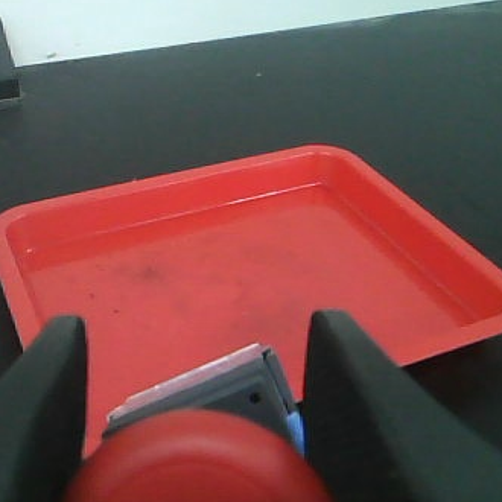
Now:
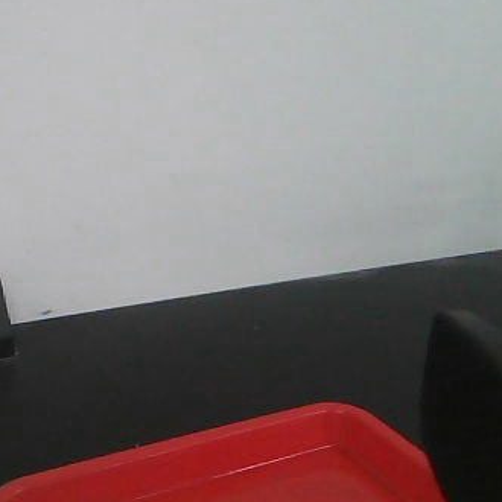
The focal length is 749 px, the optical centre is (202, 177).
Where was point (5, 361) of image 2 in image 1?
[10, 101]
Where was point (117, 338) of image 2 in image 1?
[121, 82]
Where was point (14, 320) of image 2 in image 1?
[18, 62]
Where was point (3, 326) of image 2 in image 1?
[7, 67]
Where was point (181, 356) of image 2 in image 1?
[182, 100]
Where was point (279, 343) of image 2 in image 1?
[279, 89]
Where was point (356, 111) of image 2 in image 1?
out of view
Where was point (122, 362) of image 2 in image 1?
[124, 105]
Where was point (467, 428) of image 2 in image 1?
on the gripper
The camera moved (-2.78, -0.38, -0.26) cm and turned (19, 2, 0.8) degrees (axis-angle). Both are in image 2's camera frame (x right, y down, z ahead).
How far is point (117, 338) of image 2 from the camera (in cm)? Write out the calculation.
Match in image 1: (121, 82)
Lens distortion: small
Corrected for the turn = (121, 82) rotated by (-19, -2, -0.8) degrees = (93, 335)
Disparity in x = 93 - 117 = -24 px
Pixels from centre = 93 - 202 = -109 px
Depth = (focal length * move right - pixels from centre * move ahead) / disparity = (749 * (-2.78) - (-109) * (-0.26)) / (-24) = (-2082.22 - 28.34) / (-24) = -2110.56 / (-24) = 87.9 cm
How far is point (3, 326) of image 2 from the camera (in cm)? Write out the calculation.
Match in image 1: (7, 67)
Lens distortion: small
Corrected for the turn = (7, 67) rotated by (-19, -2, -0.8) degrees = (-23, 321)
Disparity in x = -23 - 3 = -26 px
Pixels from centre = -23 - 202 = -225 px
Depth = (focal length * move right - pixels from centre * move ahead) / disparity = (749 * (-2.78) - (-225) * (-0.26)) / (-26) = (-2082.22 - 58.5) / (-26) = -2140.72 / (-26) = 82.3 cm
